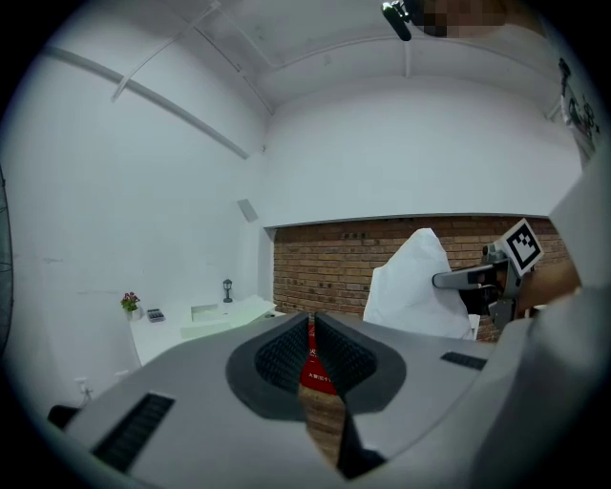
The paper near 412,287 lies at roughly 223 mm from the camera.
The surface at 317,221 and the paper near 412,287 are 963 mm apart.
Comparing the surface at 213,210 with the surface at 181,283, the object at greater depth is the surface at 213,210.
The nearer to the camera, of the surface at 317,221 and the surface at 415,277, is the surface at 415,277.
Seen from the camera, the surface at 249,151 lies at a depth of 1293 mm.
